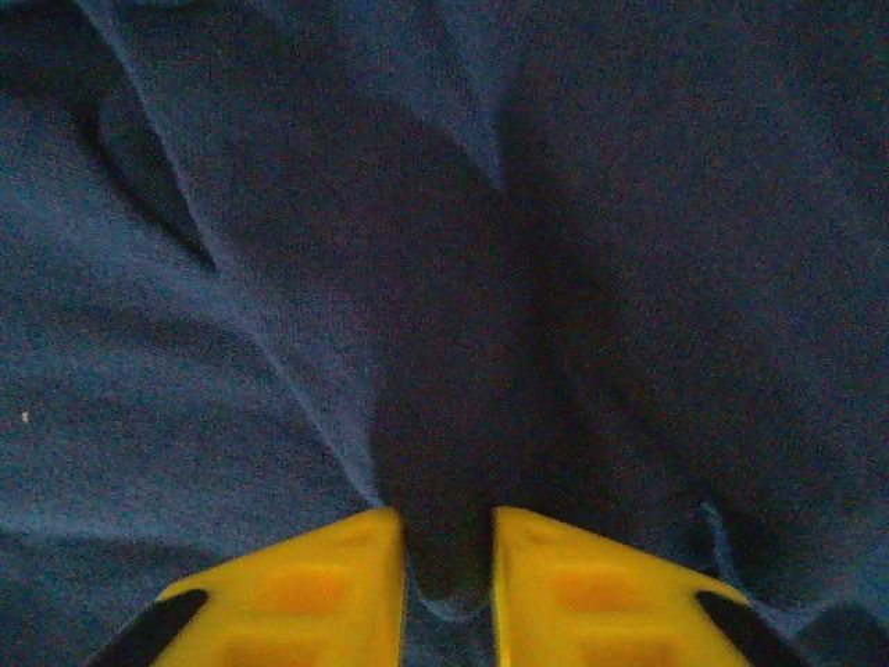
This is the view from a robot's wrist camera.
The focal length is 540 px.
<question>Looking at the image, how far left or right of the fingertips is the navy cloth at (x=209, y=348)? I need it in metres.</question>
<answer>left by 0.045 m</answer>
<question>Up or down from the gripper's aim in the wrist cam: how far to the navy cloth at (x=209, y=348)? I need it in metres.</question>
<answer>up by 0.026 m</answer>
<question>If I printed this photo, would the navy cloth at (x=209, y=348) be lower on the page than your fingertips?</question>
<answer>no</answer>
